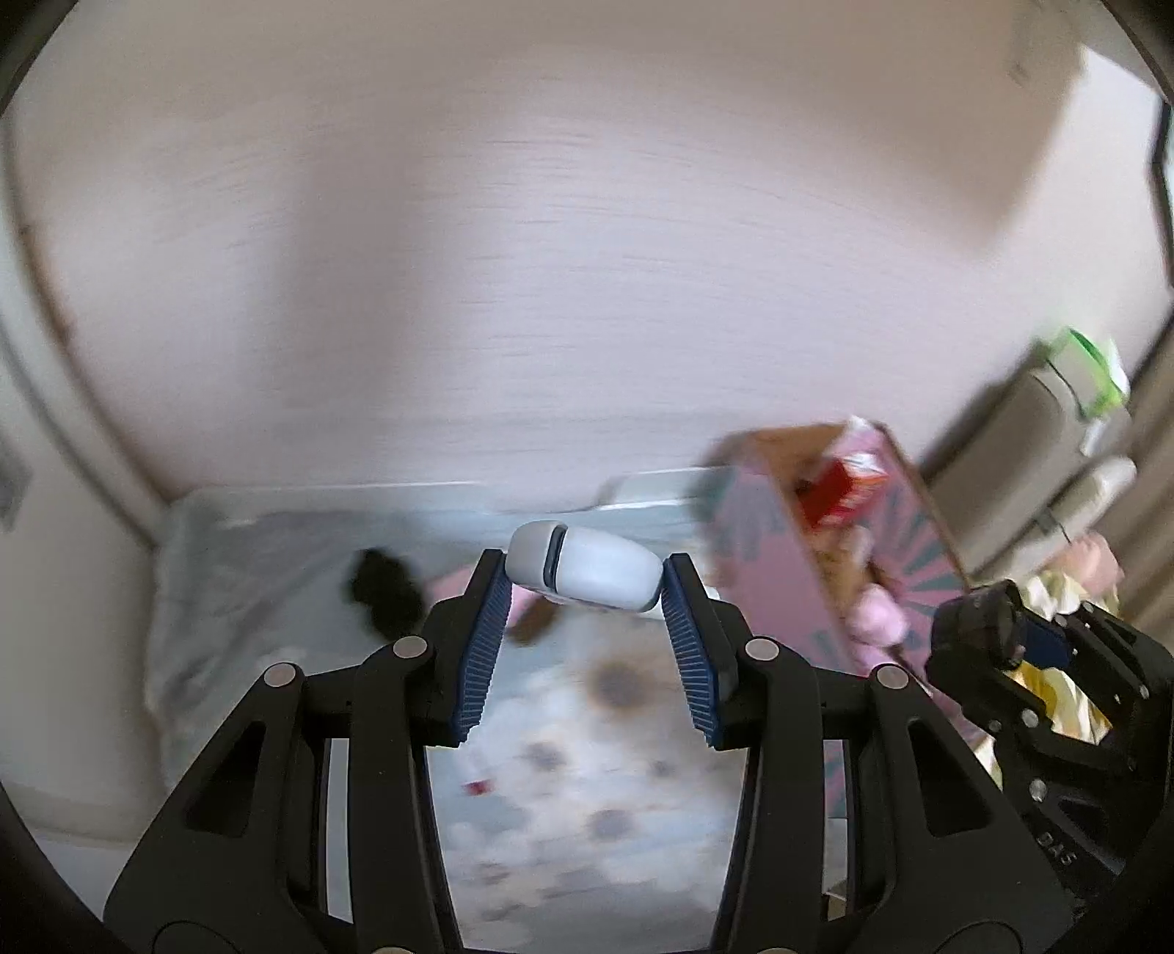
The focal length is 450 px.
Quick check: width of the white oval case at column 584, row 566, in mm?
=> 18 mm
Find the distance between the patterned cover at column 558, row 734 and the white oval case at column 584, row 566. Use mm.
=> 221 mm
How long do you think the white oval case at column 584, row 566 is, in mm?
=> 38 mm
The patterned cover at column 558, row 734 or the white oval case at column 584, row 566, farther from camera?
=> the patterned cover
